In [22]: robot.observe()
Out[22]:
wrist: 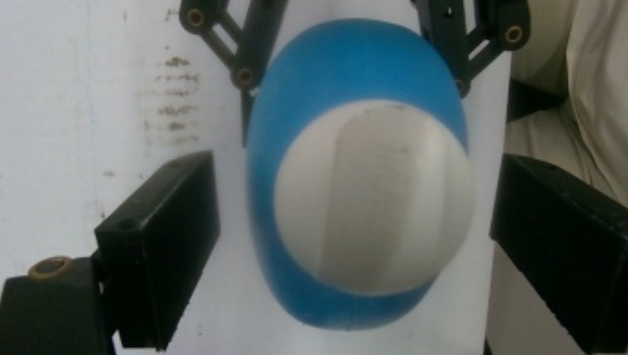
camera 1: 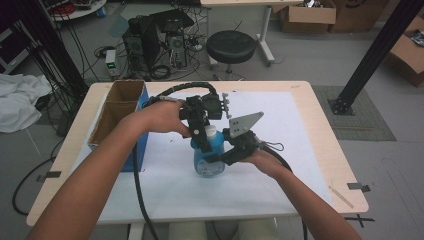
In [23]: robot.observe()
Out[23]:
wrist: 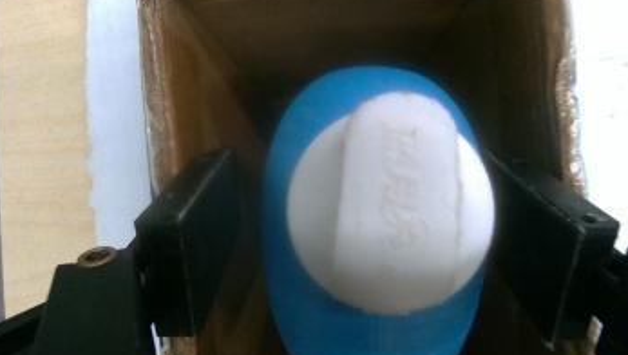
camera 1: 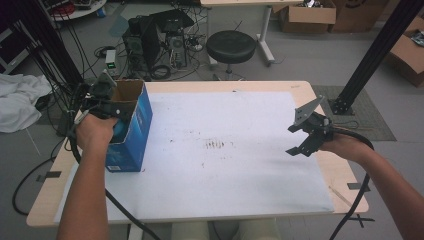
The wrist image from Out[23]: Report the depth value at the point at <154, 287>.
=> The camera is 7.1 cm from the point at <154, 287>.
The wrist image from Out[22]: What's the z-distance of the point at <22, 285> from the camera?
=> About 6.4 cm.
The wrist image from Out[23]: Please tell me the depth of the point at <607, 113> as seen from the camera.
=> It's 24.5 cm away.
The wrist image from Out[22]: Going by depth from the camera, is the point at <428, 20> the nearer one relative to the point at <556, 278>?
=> no
